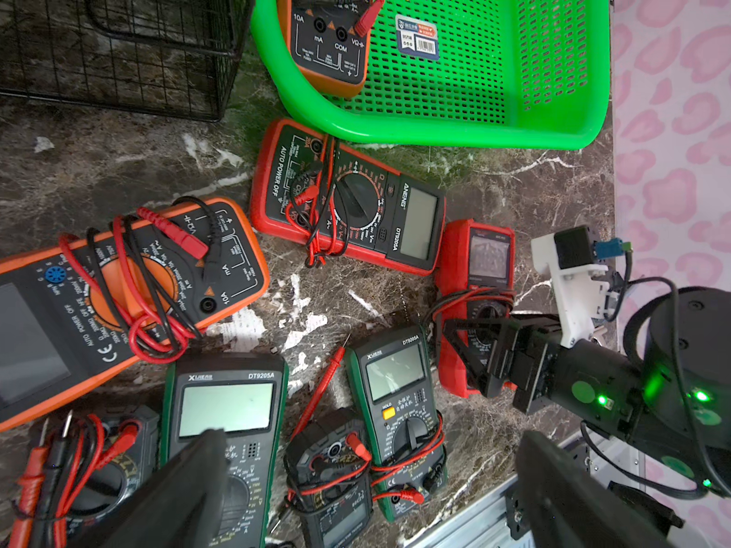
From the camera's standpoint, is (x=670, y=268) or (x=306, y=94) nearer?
(x=306, y=94)

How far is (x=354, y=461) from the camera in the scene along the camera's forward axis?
0.26 meters

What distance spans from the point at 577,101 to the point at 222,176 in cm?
38.3

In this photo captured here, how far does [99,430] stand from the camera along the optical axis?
184 millimetres

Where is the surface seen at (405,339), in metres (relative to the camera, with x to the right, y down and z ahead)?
(0.039, 0.061, 0.306)

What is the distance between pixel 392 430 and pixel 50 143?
33.5 centimetres

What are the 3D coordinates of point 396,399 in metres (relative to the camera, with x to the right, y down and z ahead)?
(0.030, 0.115, 0.300)

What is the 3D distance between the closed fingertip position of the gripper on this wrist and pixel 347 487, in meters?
0.21

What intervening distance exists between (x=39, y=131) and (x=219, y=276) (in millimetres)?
143

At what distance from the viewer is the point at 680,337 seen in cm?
16.8

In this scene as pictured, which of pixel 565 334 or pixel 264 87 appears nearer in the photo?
pixel 565 334

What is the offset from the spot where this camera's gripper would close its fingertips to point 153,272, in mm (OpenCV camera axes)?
(-135, -51, 101)

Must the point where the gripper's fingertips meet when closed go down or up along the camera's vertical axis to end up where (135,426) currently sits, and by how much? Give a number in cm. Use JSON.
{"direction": "down", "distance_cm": 4.3}

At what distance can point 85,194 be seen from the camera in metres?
0.21

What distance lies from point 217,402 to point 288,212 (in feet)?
0.47

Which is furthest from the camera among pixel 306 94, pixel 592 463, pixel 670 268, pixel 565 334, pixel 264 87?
pixel 670 268

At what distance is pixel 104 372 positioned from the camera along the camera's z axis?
7.34 inches

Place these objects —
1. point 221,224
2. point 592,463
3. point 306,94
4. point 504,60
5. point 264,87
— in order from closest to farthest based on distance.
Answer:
point 306,94, point 221,224, point 264,87, point 504,60, point 592,463

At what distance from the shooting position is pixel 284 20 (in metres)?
0.23

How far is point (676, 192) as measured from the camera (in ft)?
1.77

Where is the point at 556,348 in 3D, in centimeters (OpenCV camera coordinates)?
(15.2, 5.6, 24.2)

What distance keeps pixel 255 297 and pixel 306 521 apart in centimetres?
18.0

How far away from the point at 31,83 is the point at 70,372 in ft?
0.57

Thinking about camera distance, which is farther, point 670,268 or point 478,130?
point 670,268

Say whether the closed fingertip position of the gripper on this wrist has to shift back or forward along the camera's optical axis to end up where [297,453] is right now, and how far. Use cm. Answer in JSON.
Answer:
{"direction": "forward", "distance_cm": 14.7}

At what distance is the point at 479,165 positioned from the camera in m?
0.38

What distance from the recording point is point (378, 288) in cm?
32.2
